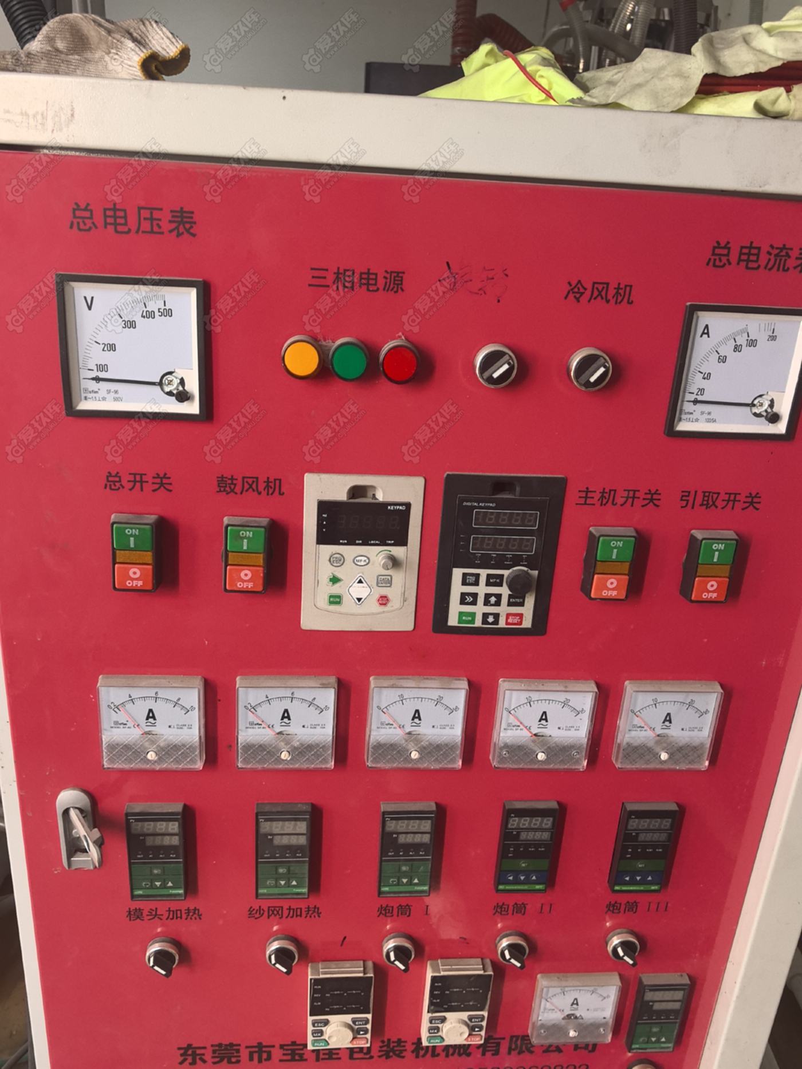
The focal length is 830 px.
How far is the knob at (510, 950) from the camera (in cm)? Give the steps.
Endpoints: (517, 931), (517, 967)
True size ≈ 3.5 cm
Size in the image = 967 - 931 = 36 px
Depth = focal length · true size / size in the image = 830 · 3.5 / 36 = 80.7 cm
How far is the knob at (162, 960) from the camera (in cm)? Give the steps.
Endpoints: (166, 937), (166, 977)
True size ≈ 3.8 cm
Size in the image = 977 - 937 = 40 px
Depth = focal length · true size / size in the image = 830 · 3.8 / 40 = 78.8 cm
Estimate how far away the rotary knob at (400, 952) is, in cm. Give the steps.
Endpoints: (402, 932), (402, 971)
True size ≈ 3.6 cm
Size in the image = 971 - 932 = 39 px
Depth = focal length · true size / size in the image = 830 · 3.6 / 39 = 76.6 cm
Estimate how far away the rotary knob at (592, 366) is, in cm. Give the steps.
Endpoints: (567, 369), (612, 369)
True size ≈ 3.2 cm
Size in the image = 612 - 567 = 45 px
Depth = focal length · true size / size in the image = 830 · 3.2 / 45 = 59.0 cm
